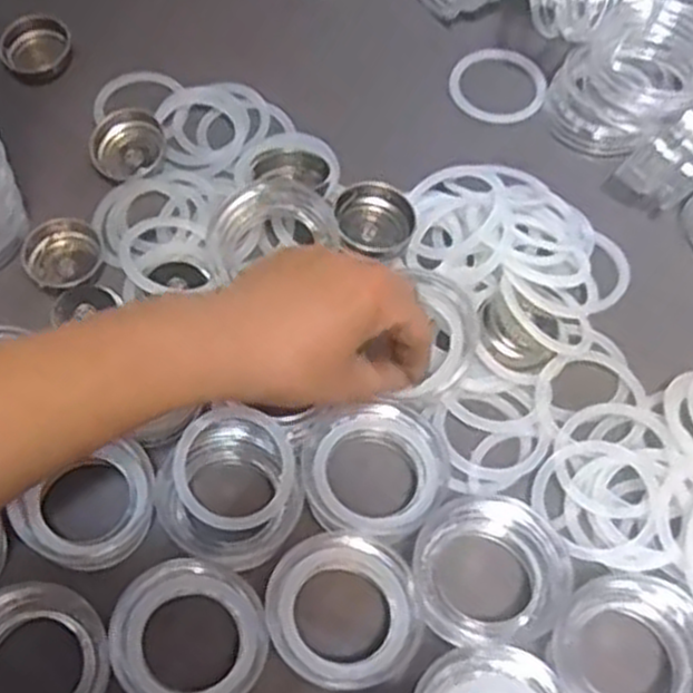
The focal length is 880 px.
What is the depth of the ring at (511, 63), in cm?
54.9
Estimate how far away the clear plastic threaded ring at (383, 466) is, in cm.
42.3
